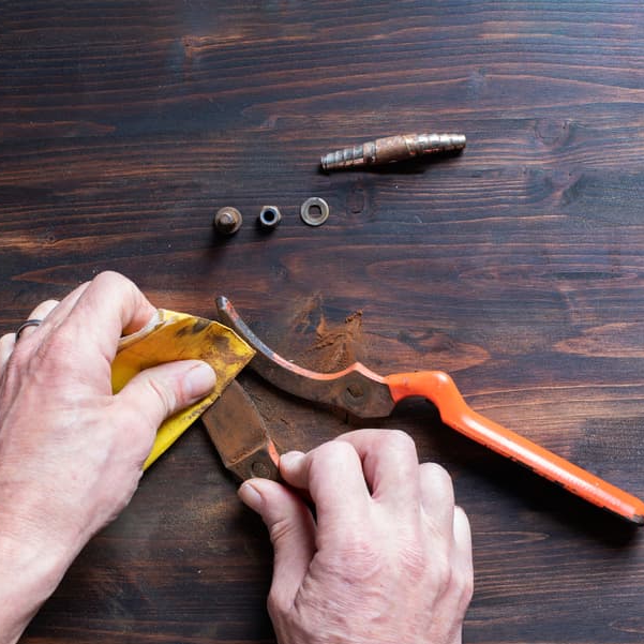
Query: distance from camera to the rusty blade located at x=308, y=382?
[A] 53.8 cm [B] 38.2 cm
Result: B
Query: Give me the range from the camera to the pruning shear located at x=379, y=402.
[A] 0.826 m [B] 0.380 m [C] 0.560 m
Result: B
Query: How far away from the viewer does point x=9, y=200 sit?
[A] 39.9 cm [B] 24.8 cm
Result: A
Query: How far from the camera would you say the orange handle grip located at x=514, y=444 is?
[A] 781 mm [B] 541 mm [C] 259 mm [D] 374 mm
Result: D
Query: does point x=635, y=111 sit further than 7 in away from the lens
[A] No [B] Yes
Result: B
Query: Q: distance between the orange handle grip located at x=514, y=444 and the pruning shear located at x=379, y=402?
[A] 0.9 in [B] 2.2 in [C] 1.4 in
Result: B
